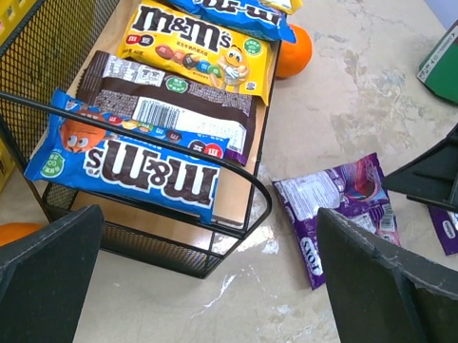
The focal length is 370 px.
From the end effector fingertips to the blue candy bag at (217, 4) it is 9 inches.
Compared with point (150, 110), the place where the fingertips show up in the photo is lower.
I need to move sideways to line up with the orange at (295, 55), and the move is 4 inches to the right.
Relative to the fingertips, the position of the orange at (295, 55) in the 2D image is higher.
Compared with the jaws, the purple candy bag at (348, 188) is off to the right.
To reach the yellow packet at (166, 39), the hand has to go left.
